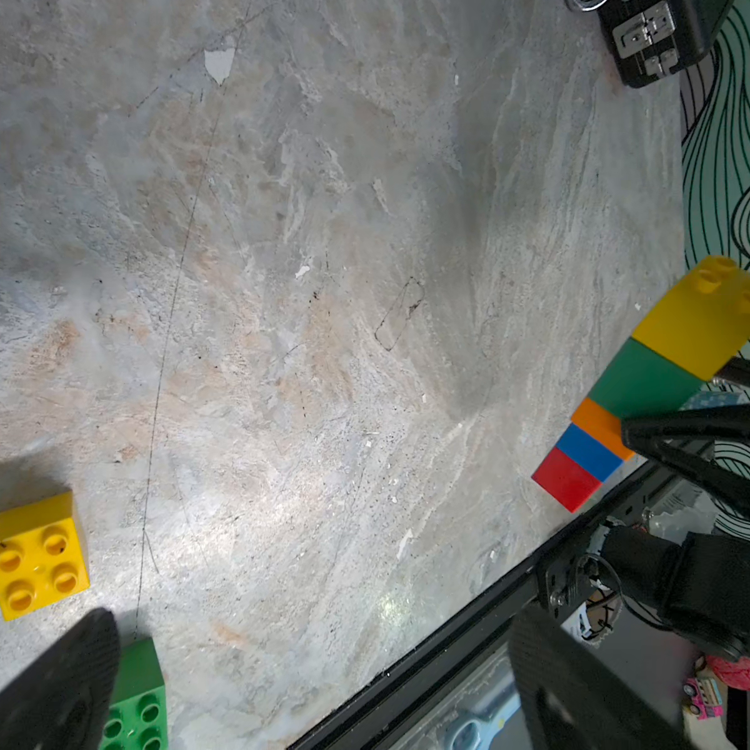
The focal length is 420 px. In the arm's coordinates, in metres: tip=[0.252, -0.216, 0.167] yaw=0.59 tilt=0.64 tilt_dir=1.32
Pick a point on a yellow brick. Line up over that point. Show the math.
Yellow brick: pixel (31, 545)
Going straight down, the gripper lands at: (174, 464)
Offset right in the image ≈ -0.064 m
Offset up in the image ≈ -0.016 m
Image right, in the arm's axes = (cos(yaw), sin(yaw)) = (cos(0.59), sin(0.59)) = (0.831, 0.556)
Image up, in the arm's axes = (-sin(yaw), cos(yaw)) = (-0.556, 0.831)
Move = offset right * image right + offset up * image up = -0.064 * (0.831, 0.556) + (-0.016) * (-0.556, 0.831) = (-0.044, -0.049) m
New position = tip + move = (0.252, -0.216) + (-0.044, -0.049) = (0.208, -0.265) m
Distance to move = sqrt((-0.044)^2 + (-0.049)^2) = 0.066 m
Already lined up (within 0.02 m)? 0.066 >= 0.02, so no
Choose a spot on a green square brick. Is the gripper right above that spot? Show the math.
Green square brick: pixel (644, 386)
Going straight down, the gripper lands at: (174, 464)
Offset right in the image ≈ 0.186 m
Offset up in the image ≈ 0.042 m
Image right, in the arm's axes = (cos(yaw), sin(yaw)) = (cos(0.59), sin(0.59)) = (0.831, 0.556)
Image up, in the arm's axes = (-sin(yaw), cos(yaw)) = (-0.556, 0.831)
Move = offset right * image right + offset up * image up = 0.186 * (0.831, 0.556) + 0.042 * (-0.556, 0.831) = (0.131, 0.138) m
New position = tip + move = (0.252, -0.216) + (0.131, 0.138) = (0.383, -0.078) m
Distance to move = sqrt(0.131^2 + 0.138^2) = 0.190 m
Lined up (within 0.02 m)? 0.190 >= 0.02, so no
